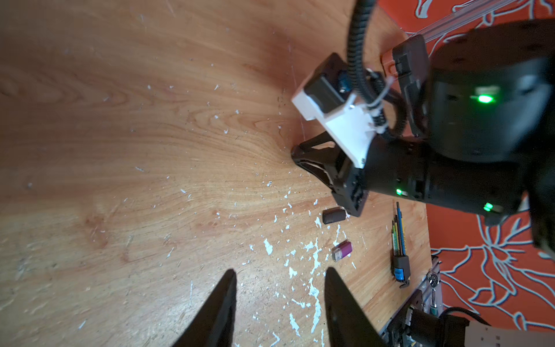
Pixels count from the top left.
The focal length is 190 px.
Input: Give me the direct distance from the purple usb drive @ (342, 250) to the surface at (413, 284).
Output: 36.2 centimetres
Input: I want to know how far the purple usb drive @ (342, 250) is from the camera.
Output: 32.8 centimetres
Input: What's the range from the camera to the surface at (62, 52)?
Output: 14.4 centimetres
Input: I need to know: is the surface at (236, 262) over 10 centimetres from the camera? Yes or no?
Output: yes
